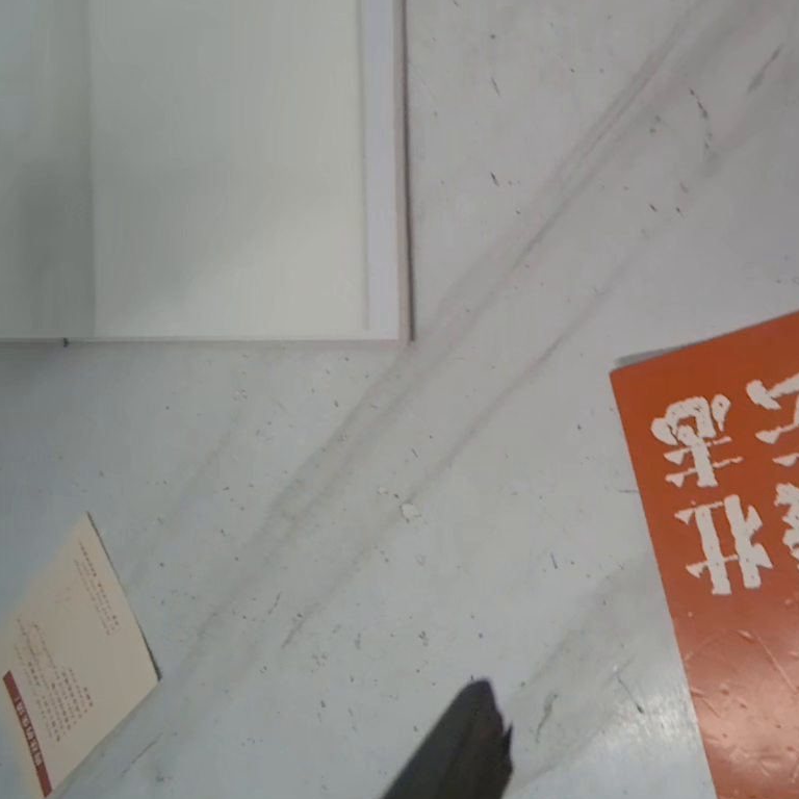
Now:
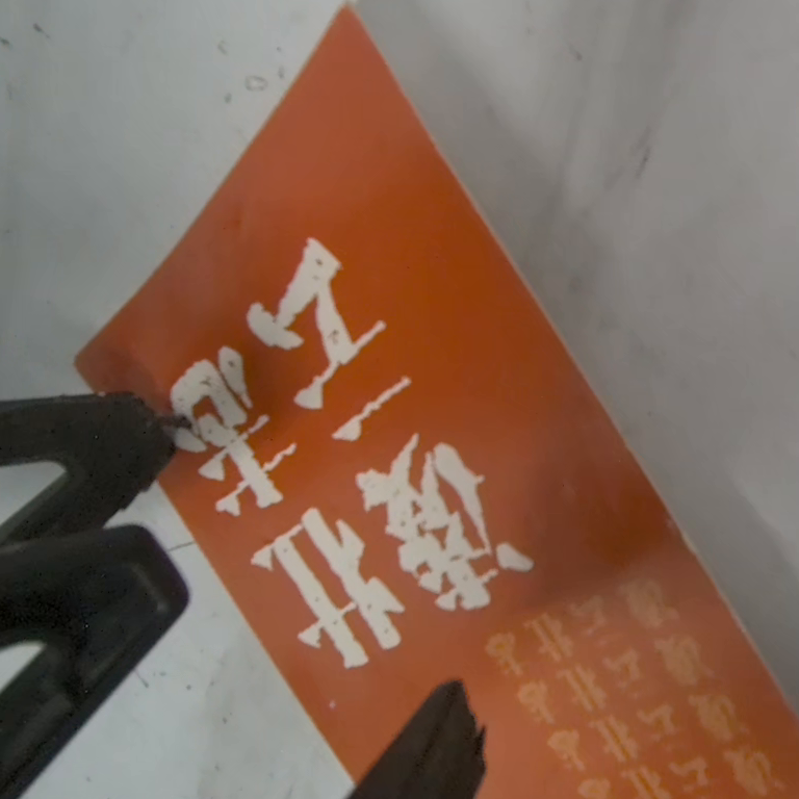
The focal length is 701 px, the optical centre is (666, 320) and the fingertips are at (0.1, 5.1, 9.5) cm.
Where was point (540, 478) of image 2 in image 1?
out of view
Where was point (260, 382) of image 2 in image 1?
[736, 419]
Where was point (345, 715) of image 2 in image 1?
[696, 622]
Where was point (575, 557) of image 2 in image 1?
out of view
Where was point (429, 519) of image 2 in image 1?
out of view
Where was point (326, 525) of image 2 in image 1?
[739, 507]
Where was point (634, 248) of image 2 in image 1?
out of view
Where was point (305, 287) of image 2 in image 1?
[798, 383]
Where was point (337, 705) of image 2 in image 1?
[693, 615]
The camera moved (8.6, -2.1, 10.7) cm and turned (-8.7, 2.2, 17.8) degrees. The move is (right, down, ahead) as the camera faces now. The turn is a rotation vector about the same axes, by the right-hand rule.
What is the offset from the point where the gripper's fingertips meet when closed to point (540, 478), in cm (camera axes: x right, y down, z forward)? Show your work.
In image 1: out of view, so can't triangulate
Estimated depth ≈ 10.8 cm
Right of the camera = (x - centre x) * depth / focal length = (540 - 666) * 10.8 / 701 = -1.9 cm
Down from the camera = (y - centre y) * depth / focal length = (478 - 320) * 10.8 / 701 = 2.4 cm
From the fingertips = (right, down, depth) - fingertips = (-1.9, 2.4, 10.8) - (0.1, 5.1, 9.5) = (-2.0, -2.7, 1.3) cm
Would closing now pinch that exact spot? no
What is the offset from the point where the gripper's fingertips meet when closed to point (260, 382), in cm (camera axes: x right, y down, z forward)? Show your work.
In image 1: (736, 419)
Lens distortion: small
With the camera's turn undone = (736, 419) rotated by (8.7, -2.2, -17.8) degrees = (719, 292)
Parallax in x = 719 - 260 = 459 px
Pixels from centre = 719 - 666 = 53 px
Depth = (focal length * move right - pixels from centre * move ahead) / parallax = (701 * 8.6 - 53 * 10.7) / 459 = (6028.6 - 567.1) / 459 = 5461.5 / 459 = 11.9 cm
Right of the camera = (x - centre x) * depth / focal length = (260 - 666) * 11.9 / 701 = -6.9 cm
Down from the camera = (y - centre y) * depth / focal length = (382 - 320) * 11.9 / 701 = 1.1 cm
From the fingertips = (right, down, depth) - fingertips = (-6.9, 1.1, 11.9) - (0.1, 5.1, 9.5) = (-7.0, -4.0, 2.4) cm
Would closing now pinch that exact spot? no
